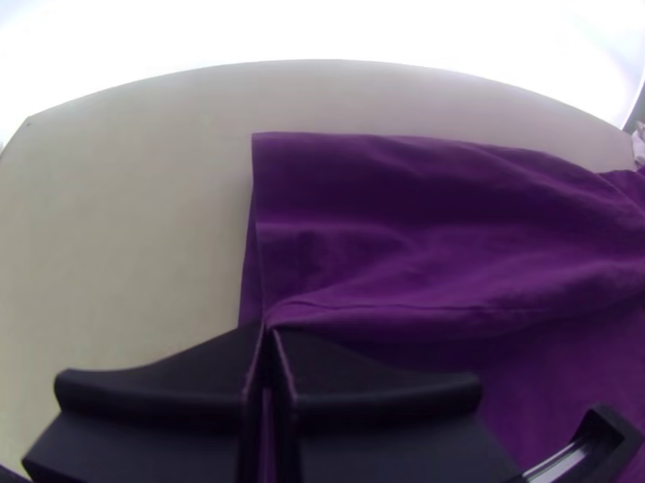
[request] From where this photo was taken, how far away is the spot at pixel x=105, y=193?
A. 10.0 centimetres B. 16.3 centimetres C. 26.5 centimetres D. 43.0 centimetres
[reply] B
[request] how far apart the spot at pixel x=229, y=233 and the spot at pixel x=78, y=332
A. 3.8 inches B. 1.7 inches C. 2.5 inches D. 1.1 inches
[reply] A
